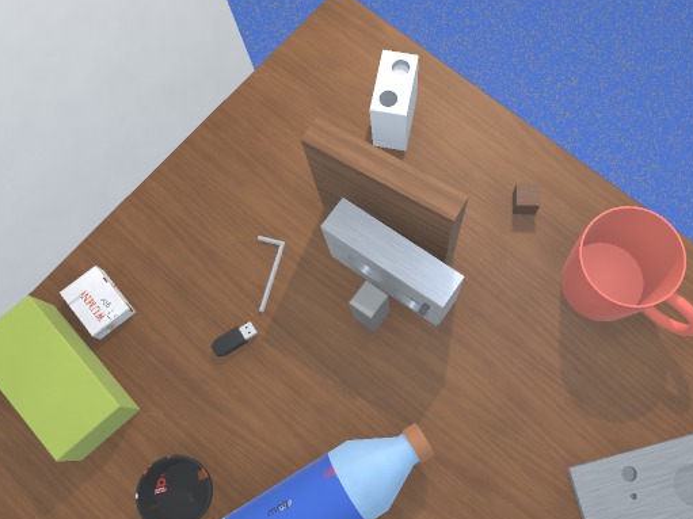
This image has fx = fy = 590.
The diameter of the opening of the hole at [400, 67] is 1.6 cm.
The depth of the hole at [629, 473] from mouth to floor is 0.6 cm.
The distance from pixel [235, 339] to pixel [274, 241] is 9.8 cm.
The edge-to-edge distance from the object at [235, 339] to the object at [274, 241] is 1.2 cm.
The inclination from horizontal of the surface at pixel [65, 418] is 0°.
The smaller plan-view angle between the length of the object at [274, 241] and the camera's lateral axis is 74°.
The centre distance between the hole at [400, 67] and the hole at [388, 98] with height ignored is 3.3 cm.
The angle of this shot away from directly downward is 19°.
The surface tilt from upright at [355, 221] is 90°.
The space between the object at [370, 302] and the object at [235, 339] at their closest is 8.8 cm.
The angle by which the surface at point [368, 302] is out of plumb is 90°.
